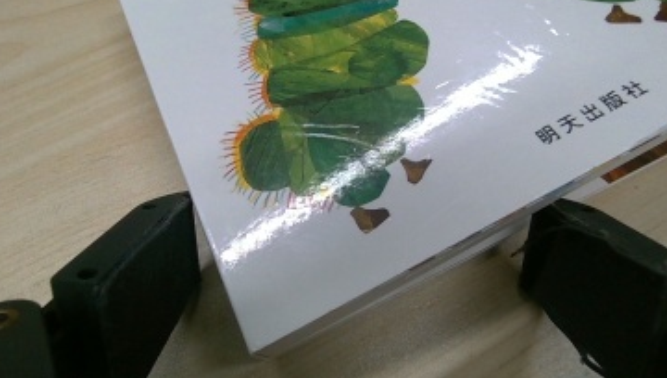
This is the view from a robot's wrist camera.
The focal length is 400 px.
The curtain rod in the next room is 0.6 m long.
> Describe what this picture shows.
A white book with a green caterpillar illustration and Chinese characters on its cover lies on a light wood-look surface, with a black gripper finger on each side.
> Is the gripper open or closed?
The gripper is open, with its two fingers spread wide apart.
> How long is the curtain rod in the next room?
The curtain rod is 0.6 m long.
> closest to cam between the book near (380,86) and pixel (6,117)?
the book near (380,86)
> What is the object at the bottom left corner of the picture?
A black gripper finger
